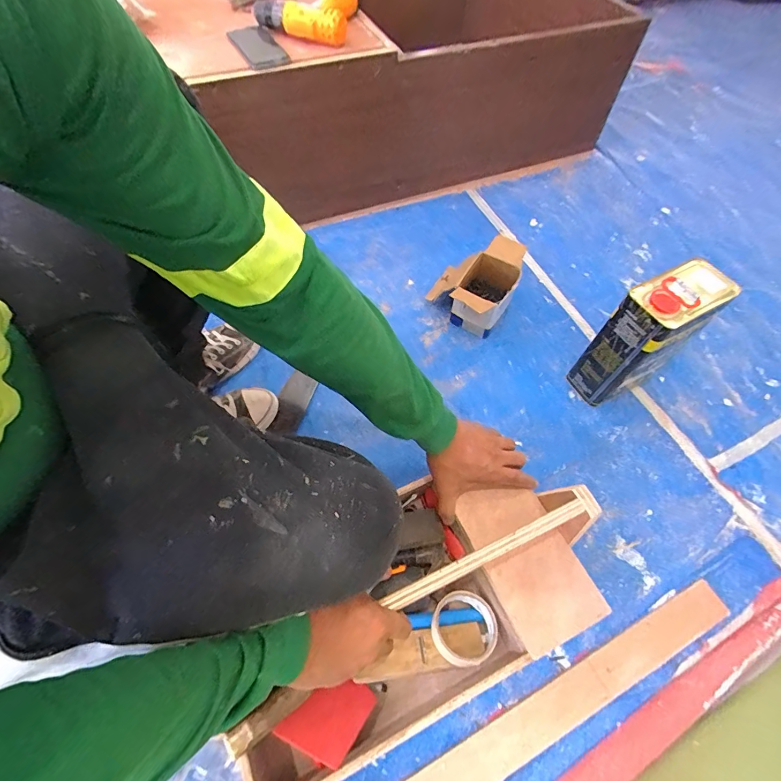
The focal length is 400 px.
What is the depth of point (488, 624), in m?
0.531
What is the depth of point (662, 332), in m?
0.651
